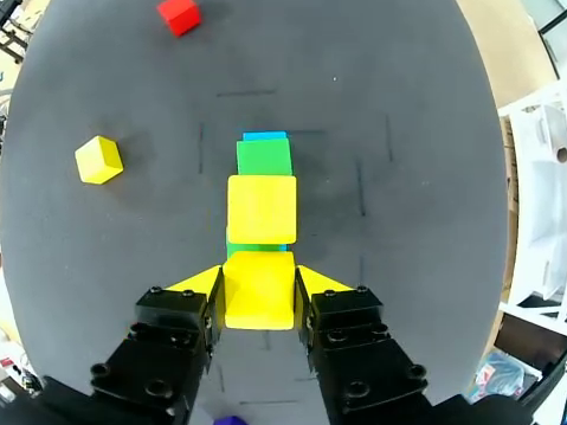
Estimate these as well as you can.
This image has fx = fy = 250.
Question: To bring the camera into contact with one of the red cube seen at (180, 12) or the yellow cube seen at (262, 199), which needs more travel?
(a) the yellow cube (b) the red cube
Answer: (b)

Question: First claim: the red cube seen at (180, 12) is nearer the camera than the yellow cube seen at (262, 199). Second claim: the yellow cube seen at (262, 199) is nearer the camera than the red cube seen at (180, 12). Which is true, the second claim or the first claim?
(a) the first claim (b) the second claim
Answer: (b)

